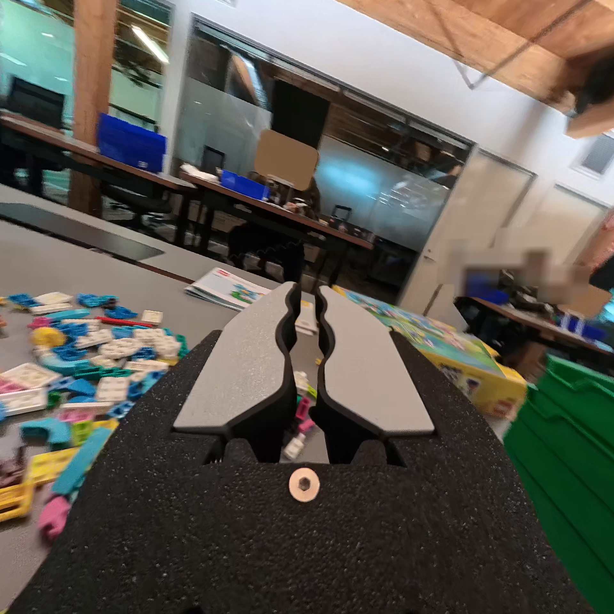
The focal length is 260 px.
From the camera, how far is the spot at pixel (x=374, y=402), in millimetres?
Approximately 69mm.
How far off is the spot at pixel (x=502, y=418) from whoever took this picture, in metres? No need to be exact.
Approximately 0.37m.
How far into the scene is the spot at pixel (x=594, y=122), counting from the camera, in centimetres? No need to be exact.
Approximately 296cm.
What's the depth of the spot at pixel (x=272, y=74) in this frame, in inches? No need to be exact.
Approximately 126in.
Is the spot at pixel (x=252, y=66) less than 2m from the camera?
No.
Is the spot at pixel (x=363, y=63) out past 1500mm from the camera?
Yes.
